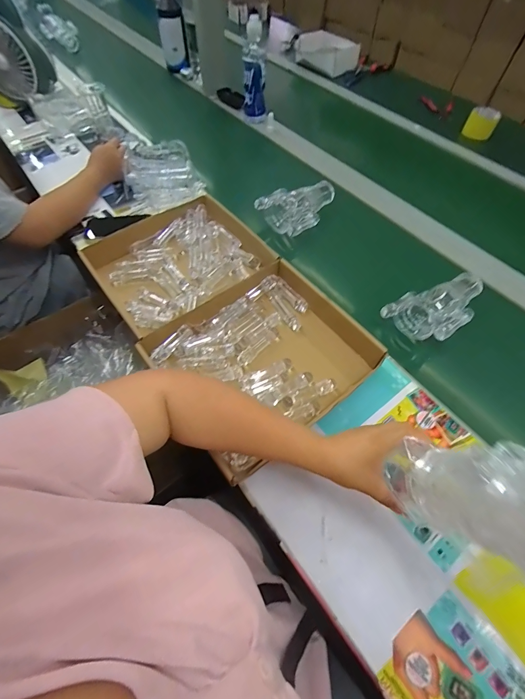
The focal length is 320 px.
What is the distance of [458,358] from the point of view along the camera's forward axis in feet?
1.99

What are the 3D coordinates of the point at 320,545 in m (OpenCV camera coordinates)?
(0.078, 0.263, 0.429)

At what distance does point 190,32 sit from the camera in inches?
44.47

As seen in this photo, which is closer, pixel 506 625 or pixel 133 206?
pixel 506 625

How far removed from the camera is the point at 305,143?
1.08 m

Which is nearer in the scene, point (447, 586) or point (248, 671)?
point (248, 671)

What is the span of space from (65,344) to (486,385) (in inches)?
36.49

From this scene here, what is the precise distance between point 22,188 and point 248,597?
1.34 metres

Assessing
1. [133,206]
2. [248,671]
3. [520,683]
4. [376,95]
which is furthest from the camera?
[376,95]

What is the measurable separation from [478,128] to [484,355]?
844mm

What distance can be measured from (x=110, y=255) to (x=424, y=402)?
681 mm

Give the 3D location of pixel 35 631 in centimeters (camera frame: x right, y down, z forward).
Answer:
(-12.0, 14.9, 16.9)

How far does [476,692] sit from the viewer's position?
36.1 cm

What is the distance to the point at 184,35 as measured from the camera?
1.16m

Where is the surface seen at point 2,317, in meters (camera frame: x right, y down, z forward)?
(-0.673, -0.084, 0.827)

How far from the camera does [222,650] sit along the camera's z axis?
0.753 ft

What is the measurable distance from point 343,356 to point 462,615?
39.7cm

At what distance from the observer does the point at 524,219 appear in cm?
129.5

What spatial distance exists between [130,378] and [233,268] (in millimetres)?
382

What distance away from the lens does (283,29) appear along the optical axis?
63.92 inches

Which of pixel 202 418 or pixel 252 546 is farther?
pixel 252 546

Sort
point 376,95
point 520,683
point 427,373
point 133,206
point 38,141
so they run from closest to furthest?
point 520,683 < point 427,373 < point 133,206 < point 38,141 < point 376,95

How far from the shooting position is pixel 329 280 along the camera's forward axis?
2.557 feet
